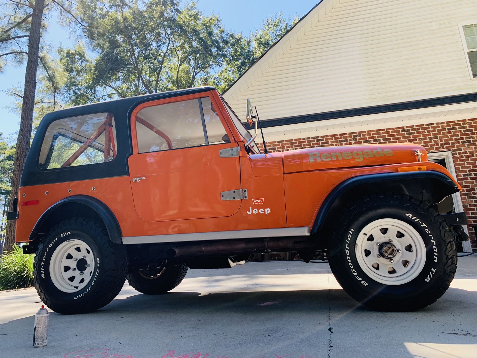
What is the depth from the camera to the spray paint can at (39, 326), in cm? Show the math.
Edges: (42, 305), (39, 347)
Physical span parallel to the image plane ≈ 32.5 cm
Span in the image = √((42 − 39)² + (347 − 305)²) = 42 px
Focal length ≈ 350 px
Distance from the camera = focal length × physical span ÷ span in the image = 350 × 32.5 ÷ 42 = 270.8 cm
